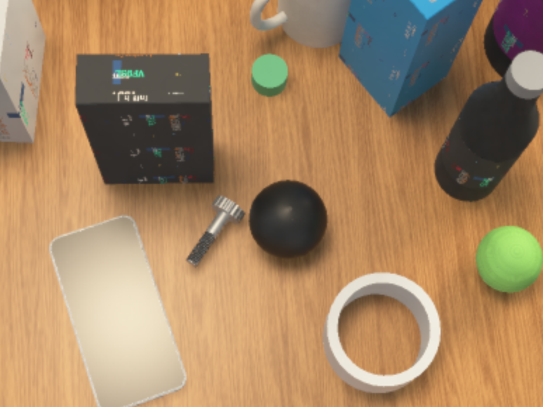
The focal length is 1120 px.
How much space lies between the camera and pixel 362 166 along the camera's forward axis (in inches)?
39.24

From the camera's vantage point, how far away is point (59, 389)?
935 mm

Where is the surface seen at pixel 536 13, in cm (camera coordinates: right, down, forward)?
(21.6, -15.5, 89.8)

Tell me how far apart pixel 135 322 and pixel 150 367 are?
40mm

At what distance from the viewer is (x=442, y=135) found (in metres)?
1.007

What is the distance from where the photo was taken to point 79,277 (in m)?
0.953

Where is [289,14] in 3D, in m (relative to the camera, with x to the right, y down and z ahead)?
(0.016, -0.168, 0.989)

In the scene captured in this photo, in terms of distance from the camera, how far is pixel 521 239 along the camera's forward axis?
92.7 centimetres

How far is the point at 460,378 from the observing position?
3.109ft

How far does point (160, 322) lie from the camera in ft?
3.098

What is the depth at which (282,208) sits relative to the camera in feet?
3.001

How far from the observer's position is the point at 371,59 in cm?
95.8

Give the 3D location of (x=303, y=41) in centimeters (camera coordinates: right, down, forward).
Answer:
(3.0, -14.9, 101.9)
